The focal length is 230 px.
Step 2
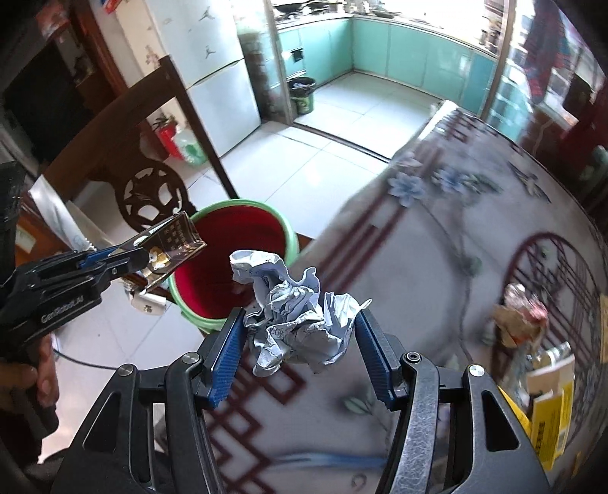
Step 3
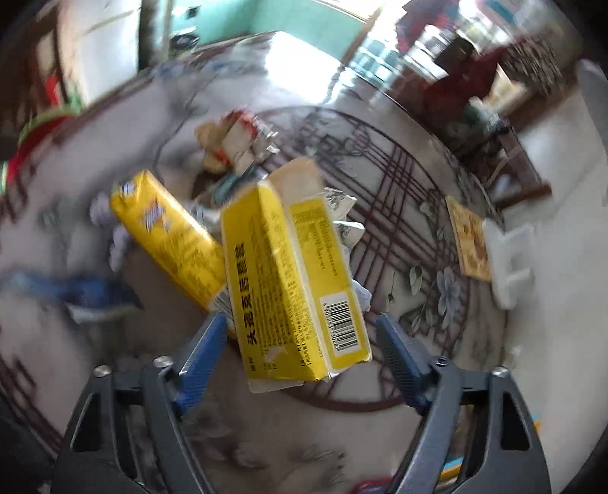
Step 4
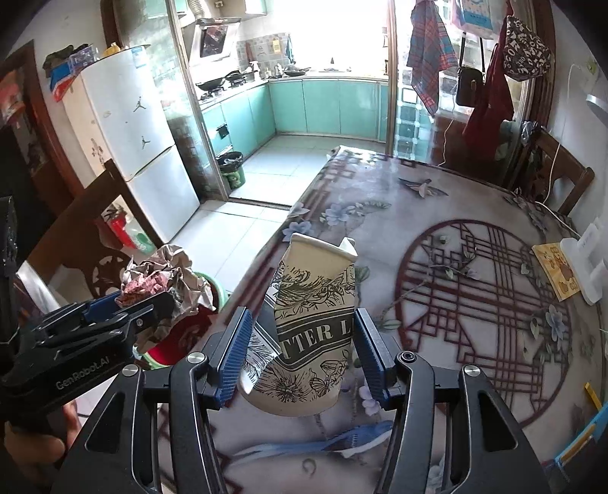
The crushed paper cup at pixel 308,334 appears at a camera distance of 11 centimeters.
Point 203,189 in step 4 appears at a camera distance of 190 centimeters.
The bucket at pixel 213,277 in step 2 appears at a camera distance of 52 centimeters.
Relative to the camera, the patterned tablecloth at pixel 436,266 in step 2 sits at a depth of 25 centimeters.
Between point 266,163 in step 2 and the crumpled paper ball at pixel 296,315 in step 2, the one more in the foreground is the crumpled paper ball at pixel 296,315 in step 2.
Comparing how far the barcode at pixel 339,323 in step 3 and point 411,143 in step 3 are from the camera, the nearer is the barcode at pixel 339,323 in step 3.
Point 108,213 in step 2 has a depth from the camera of 149 centimeters.
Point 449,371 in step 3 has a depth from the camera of 6 centimeters.
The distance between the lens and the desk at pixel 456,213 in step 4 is 44 centimeters.
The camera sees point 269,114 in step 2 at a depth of 168 centimeters.
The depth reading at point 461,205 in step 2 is 29 centimeters.
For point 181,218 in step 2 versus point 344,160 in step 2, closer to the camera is point 181,218 in step 2.
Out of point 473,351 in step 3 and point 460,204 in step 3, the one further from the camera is point 460,204 in step 3.
